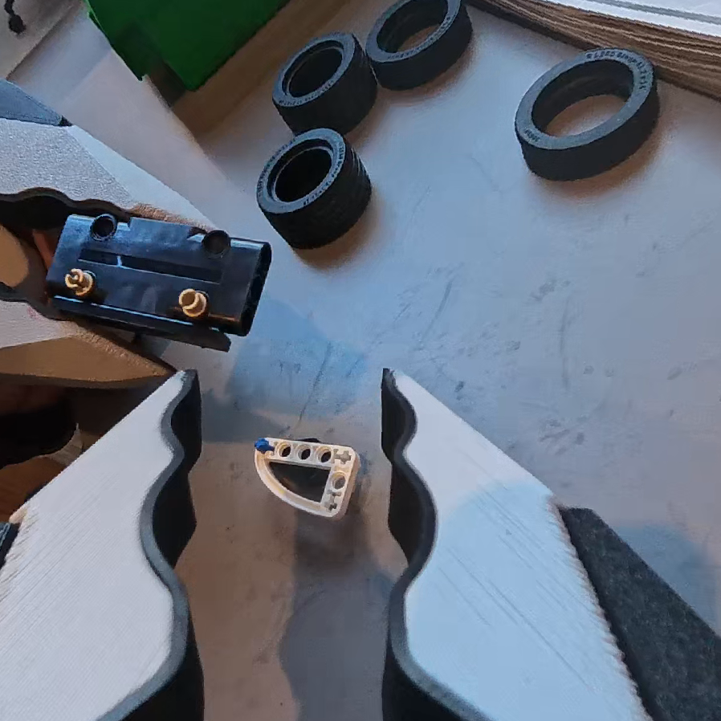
<question>What's the distance to the spot at pixel (547, 227) from the camera position?</question>
<answer>Approximately 231 millimeters</answer>
<question>If I'm looking through this camera, how far away is the spot at pixel (668, 654)?</question>
<answer>Approximately 74 millimeters</answer>
<question>How far is the spot at pixel (69, 181) from me, looking through this camera?</question>
<answer>Approximately 178 millimeters</answer>
<question>Measure how far the spot at pixel (248, 355) and the spot at pixel (470, 666) are from each other.</question>
<answer>Approximately 206 millimeters</answer>
<question>Give an estimate of the distance between the spot at pixel (31, 196) and the spot at pixel (547, 227).</question>
<answer>Approximately 162 millimeters</answer>
<question>Say the depth of the spot at pixel (192, 248).</question>
<answer>Approximately 158 millimeters</answer>
